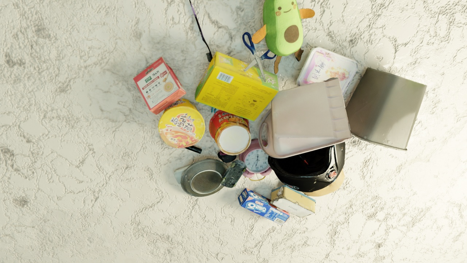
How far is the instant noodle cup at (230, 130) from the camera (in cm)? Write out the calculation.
Edges: (229, 113), (229, 155)
True size ≈ 13.7 cm
Size in pixels = 155 − 113 = 42 px
Focal length ≈ 330 px
Depth = focal length × true size ÷ size in pixels = 330 × 13.7 ÷ 42 = 107.6 cm
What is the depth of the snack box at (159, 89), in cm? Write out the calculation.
Edges: (145, 68), (171, 104)
True size ≈ 13.2 cm
Size in pixels = √((171 − 145)² + (104 − 68)²) = 44 px
Depth = focal length × true size ÷ size in pixels = 330 × 13.2 ÷ 44 = 99.0 cm
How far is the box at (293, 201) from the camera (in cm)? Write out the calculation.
Edges: (271, 192), (315, 211)
True size ≈ 18.2 cm
Size in pixels = √((315 − 271)² + (211 − 192)²) = 48 px
Depth = focal length × true size ÷ size in pixels = 330 × 18.2 ÷ 48 = 125.1 cm
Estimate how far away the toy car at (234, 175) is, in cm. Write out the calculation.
Edges: (241, 161), (224, 186)
True size ≈ 10.5 cm
Size in pixels = √((241 − 224)² + (186 − 161)²) = 30 px
Depth = focal length × true size ÷ size in pixels = 330 × 10.5 ÷ 30 = 115.5 cm
